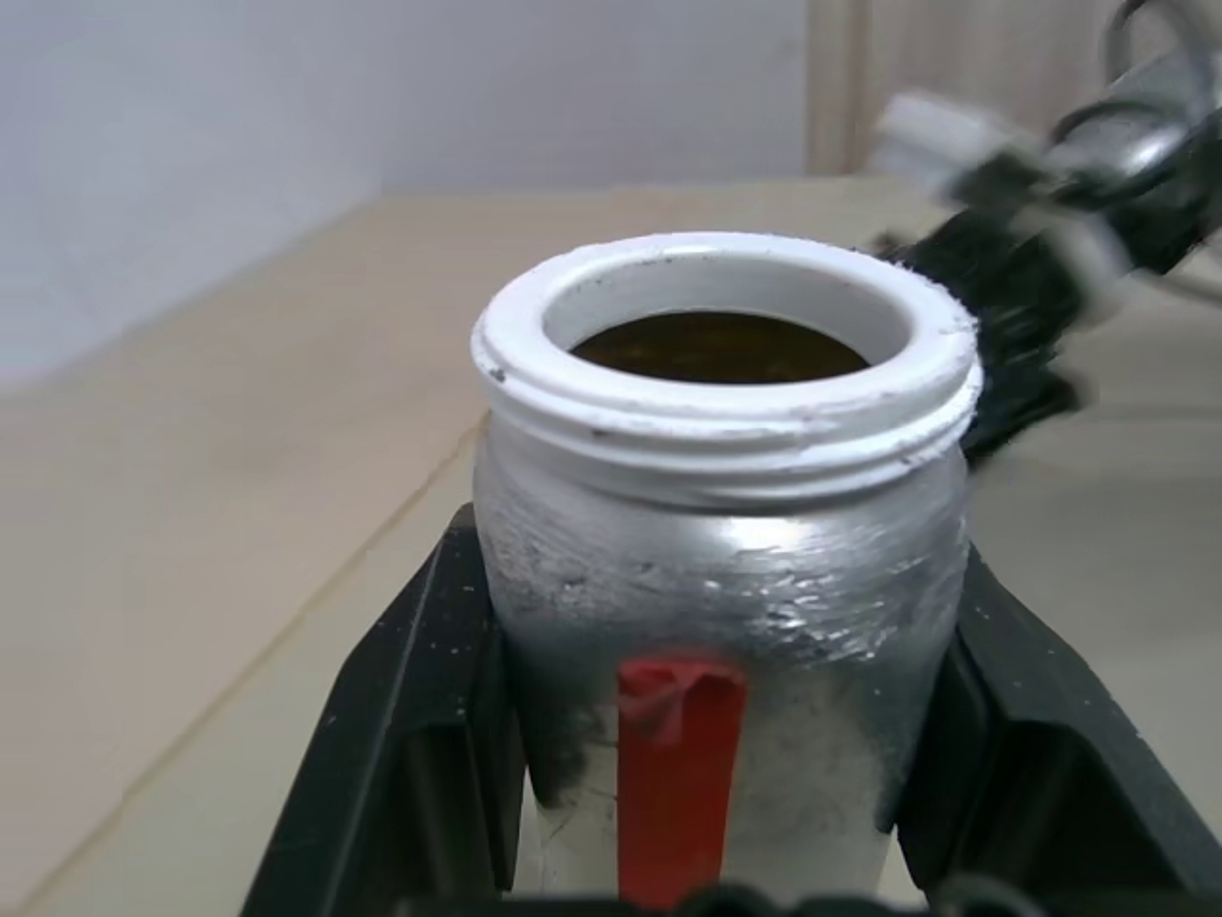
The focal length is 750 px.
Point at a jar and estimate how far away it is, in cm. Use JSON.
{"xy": [766, 533], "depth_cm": 5.5}
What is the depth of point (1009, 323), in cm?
26.2
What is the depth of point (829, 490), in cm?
5.4
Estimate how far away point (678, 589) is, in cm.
5.6
